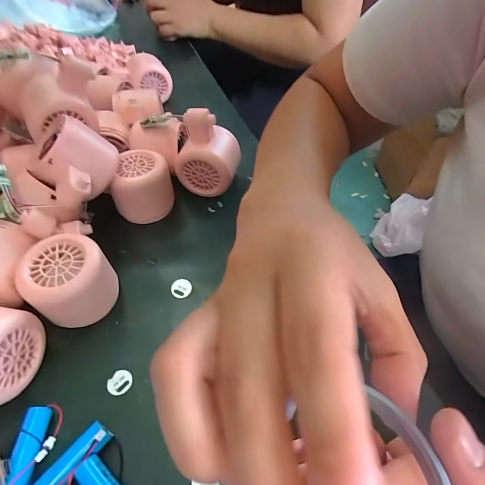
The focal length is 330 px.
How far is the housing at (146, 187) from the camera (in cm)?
32.3
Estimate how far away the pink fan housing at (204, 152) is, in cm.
33.3
